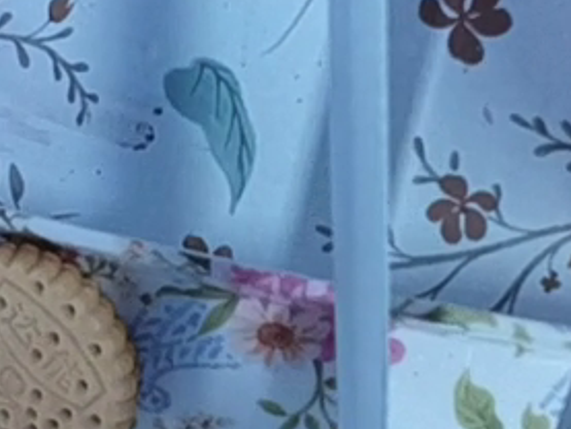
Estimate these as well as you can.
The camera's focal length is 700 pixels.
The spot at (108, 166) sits 13 centimeters from the camera.
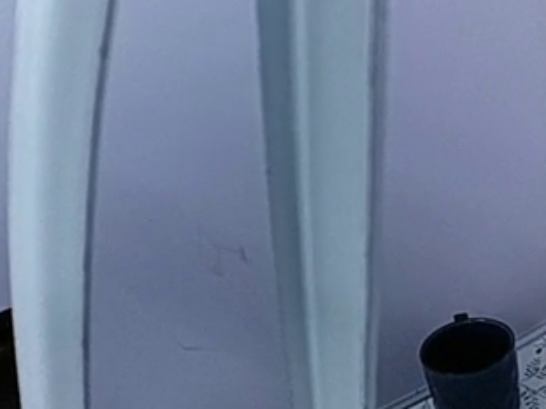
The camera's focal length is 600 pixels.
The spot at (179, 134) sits 54 centimeters from the camera.
